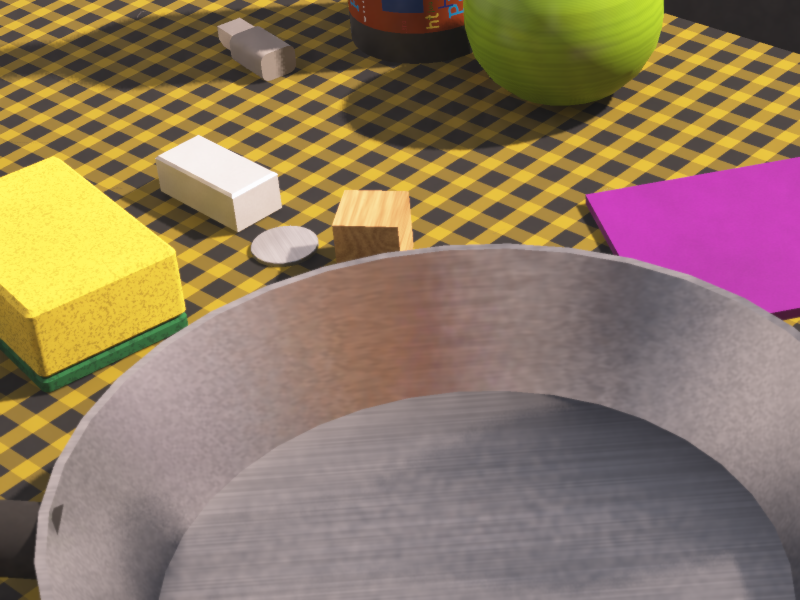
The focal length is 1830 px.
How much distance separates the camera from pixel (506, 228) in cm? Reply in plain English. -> Estimated at 69.7cm.
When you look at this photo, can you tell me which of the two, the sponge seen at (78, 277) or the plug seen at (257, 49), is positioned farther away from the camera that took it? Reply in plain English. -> The plug is further.
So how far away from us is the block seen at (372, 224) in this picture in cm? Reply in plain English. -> About 66.2cm from the camera.
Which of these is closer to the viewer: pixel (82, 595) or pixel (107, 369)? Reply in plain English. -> Pixel (82, 595) is closer.
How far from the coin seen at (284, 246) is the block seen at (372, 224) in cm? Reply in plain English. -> Straight line: 4.8cm.
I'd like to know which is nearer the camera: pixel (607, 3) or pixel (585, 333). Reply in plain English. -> Pixel (585, 333) is in front.
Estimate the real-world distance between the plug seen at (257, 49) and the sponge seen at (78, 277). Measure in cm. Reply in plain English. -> Somewhere around 21.1cm.
